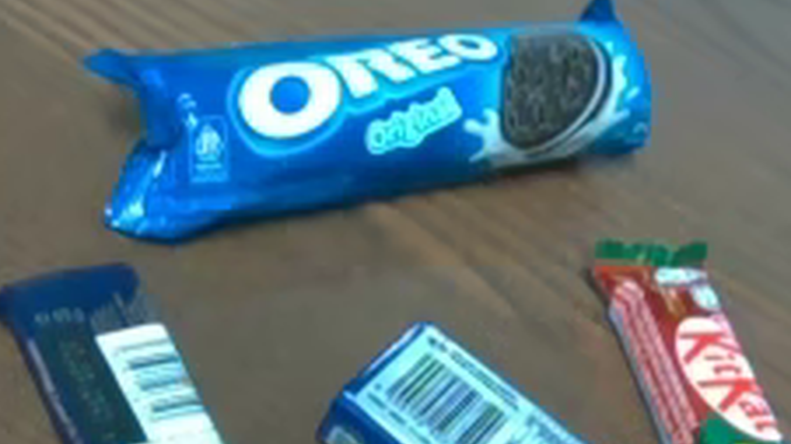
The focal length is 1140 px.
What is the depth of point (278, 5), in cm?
39.2
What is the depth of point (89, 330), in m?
0.256
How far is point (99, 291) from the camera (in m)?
0.264
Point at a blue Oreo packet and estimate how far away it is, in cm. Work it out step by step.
Location: (306, 124)
Edges: (364, 37), (383, 193)
Apparent size = √((383 − 364)² + (193 − 37)²) = 157 px
True size ≈ 4.4 cm
Depth = focal length × true size ÷ apparent size = 1140 × 4.4 ÷ 157 = 31.9 cm
